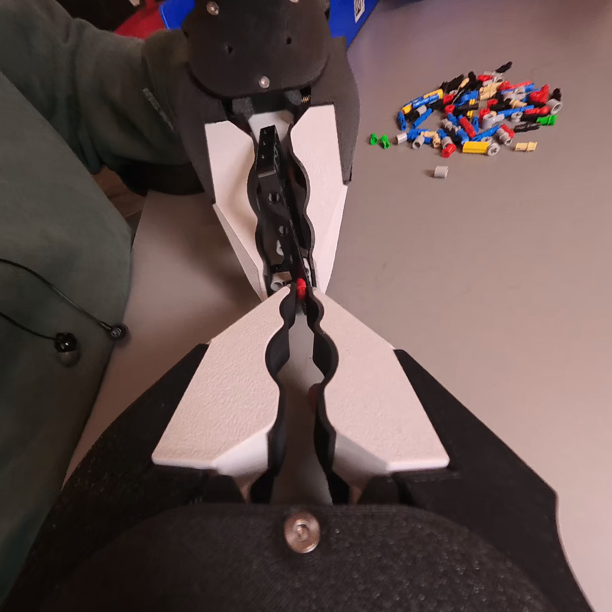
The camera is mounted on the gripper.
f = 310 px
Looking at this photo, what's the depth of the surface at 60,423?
It's about 19.2 centimetres away.
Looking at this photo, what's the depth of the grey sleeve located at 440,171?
It's about 23.0 centimetres away.
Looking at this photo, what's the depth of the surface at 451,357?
It's about 15.9 centimetres away.
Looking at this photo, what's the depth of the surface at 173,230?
It's about 29.8 centimetres away.
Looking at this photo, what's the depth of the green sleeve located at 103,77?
It's about 28.3 centimetres away.
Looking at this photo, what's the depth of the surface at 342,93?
It's about 16.4 centimetres away.
